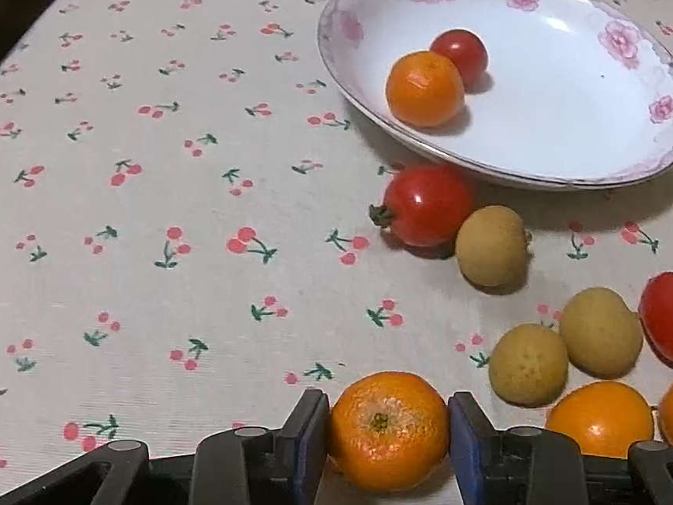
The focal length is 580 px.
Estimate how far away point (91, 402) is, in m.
0.170
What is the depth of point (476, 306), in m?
0.211
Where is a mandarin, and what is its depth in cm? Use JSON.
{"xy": [388, 430], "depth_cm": 14.2}
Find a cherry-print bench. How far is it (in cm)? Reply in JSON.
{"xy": [84, 246], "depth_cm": 20.4}
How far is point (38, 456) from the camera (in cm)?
15.6
